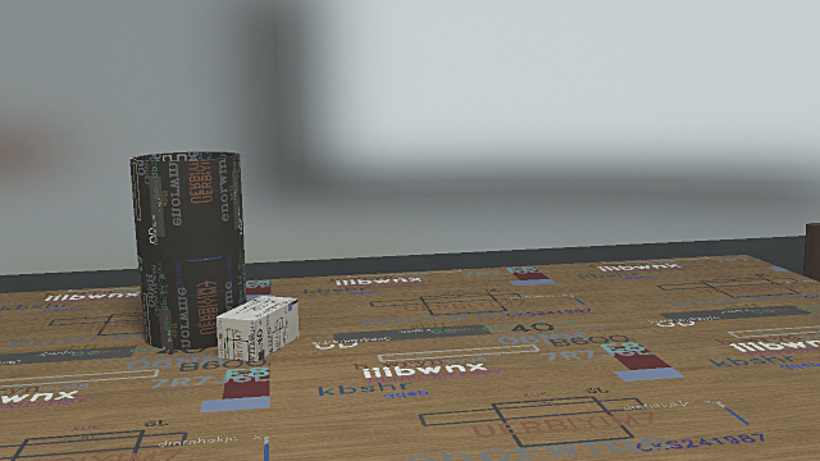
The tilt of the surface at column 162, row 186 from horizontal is 90 deg.
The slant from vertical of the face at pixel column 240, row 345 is 0 deg.
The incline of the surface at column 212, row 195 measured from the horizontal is 90 deg.
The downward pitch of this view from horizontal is 10 deg.
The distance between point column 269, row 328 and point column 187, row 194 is 5.6 inches.
